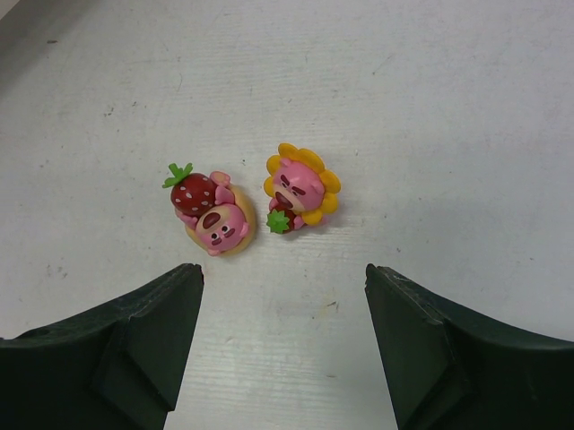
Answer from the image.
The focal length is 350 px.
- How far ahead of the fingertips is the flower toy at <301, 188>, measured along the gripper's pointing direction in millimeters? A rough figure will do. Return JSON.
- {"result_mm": 72}
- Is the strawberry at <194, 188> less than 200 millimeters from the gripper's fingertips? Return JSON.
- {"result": true}
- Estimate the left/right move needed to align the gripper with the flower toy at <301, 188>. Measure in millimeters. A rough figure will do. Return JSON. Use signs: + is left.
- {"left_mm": -13}
